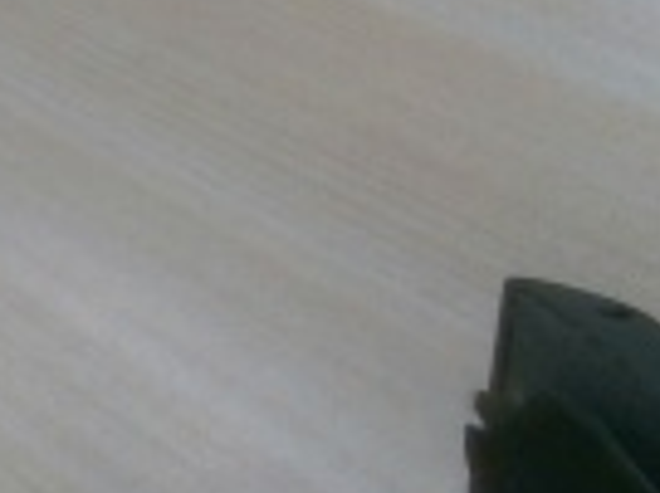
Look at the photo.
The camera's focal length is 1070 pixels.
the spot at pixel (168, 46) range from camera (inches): 8
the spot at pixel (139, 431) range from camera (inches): 6
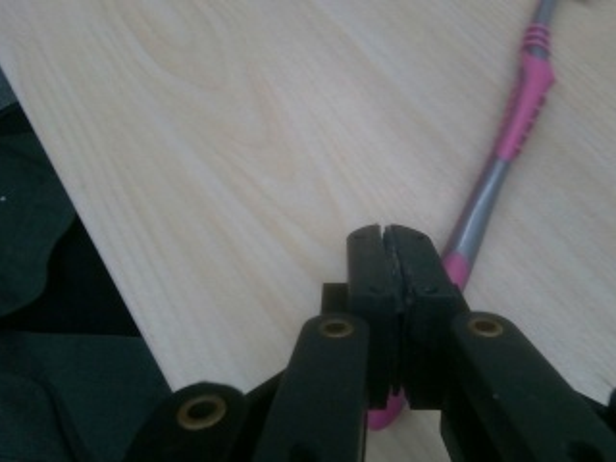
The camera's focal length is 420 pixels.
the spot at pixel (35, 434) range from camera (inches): 8
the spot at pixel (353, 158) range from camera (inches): 5
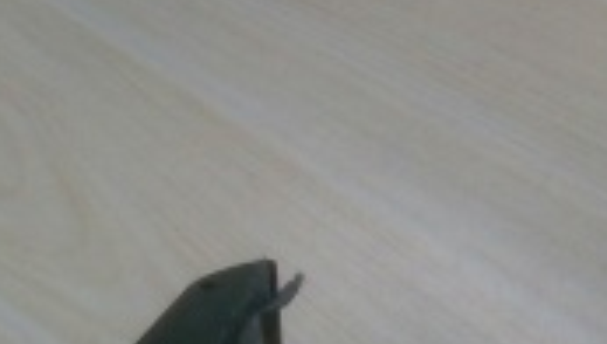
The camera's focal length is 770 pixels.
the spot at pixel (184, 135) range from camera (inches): 8
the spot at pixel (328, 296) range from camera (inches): 6
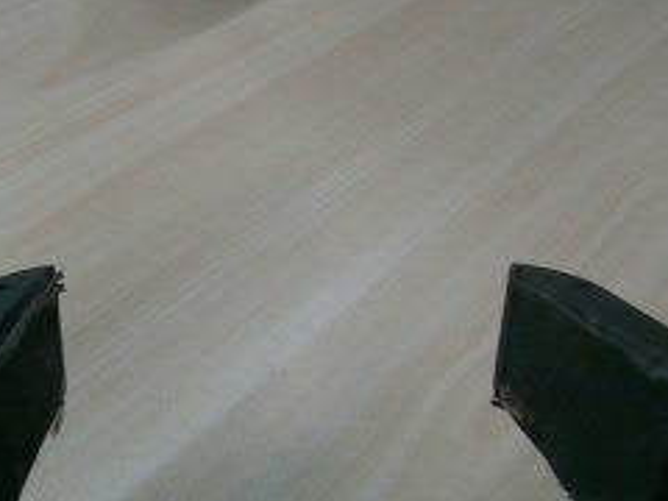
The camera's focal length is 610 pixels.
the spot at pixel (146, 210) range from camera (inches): 7
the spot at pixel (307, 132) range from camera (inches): 8
